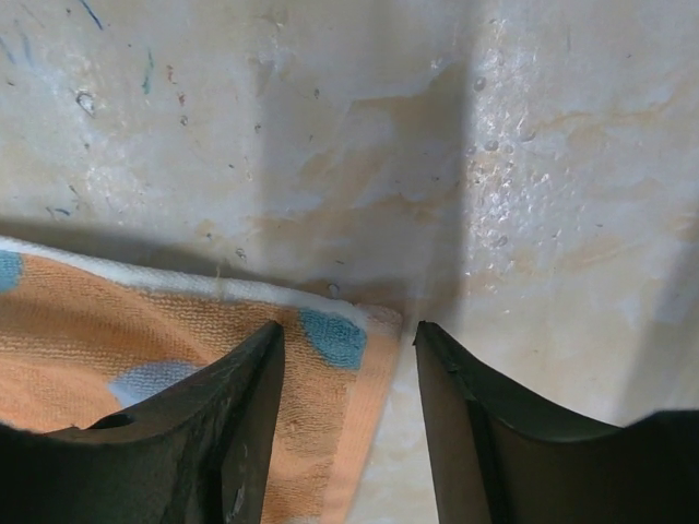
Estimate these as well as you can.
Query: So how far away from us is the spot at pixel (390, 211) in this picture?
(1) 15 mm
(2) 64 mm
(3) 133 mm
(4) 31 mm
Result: 3
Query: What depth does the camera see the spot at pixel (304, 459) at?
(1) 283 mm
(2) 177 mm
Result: 2
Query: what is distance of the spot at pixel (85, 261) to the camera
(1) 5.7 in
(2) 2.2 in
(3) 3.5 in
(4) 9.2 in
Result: 1
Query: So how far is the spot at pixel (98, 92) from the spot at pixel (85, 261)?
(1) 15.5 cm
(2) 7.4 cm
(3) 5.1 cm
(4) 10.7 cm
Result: 3
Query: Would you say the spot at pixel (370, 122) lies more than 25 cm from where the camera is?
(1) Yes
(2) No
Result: 2
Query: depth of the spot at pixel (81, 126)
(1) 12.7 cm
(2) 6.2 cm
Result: 1
